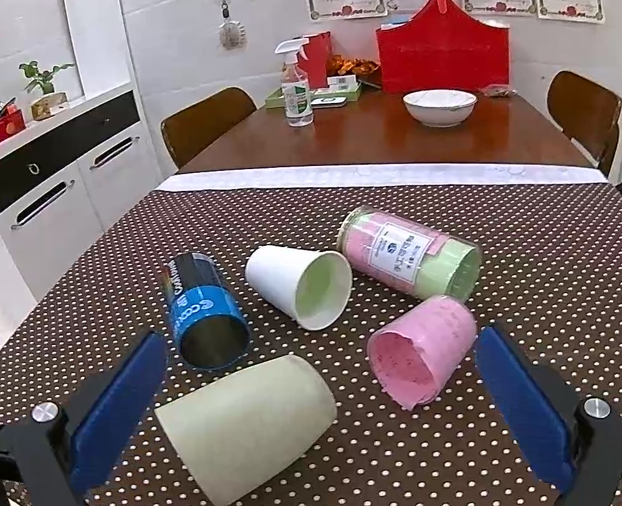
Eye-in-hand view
Work out which of pixel (144, 60) and pixel (323, 32) is closer to the camera. Answer: pixel (323, 32)
Work out which of pixel (178, 304) and pixel (531, 130) is closer to the camera. Answer: pixel (178, 304)
Work out which of pixel (482, 357) and pixel (283, 392) is closer to the camera. Answer: pixel (482, 357)
Pixel (160, 236) is how far from the camera in inches? Answer: 21.8
